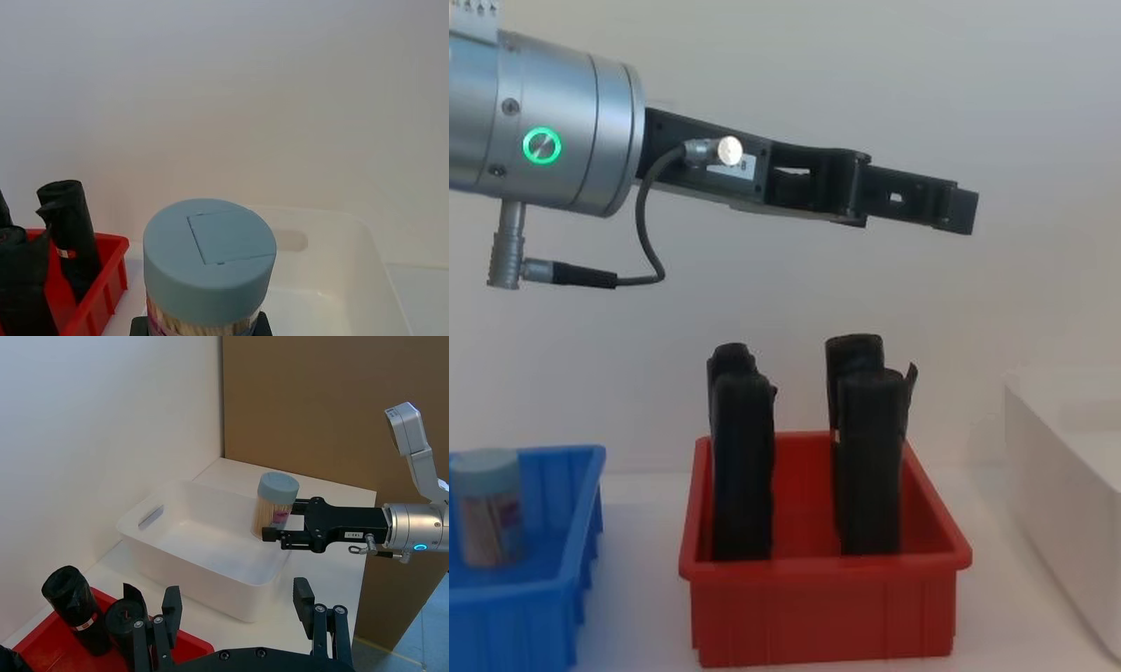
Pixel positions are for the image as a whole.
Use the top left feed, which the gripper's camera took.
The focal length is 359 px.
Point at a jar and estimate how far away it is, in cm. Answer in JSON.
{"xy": [209, 291], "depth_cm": 10.8}
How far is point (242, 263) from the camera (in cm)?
11.5
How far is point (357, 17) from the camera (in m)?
0.374
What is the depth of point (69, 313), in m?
0.442
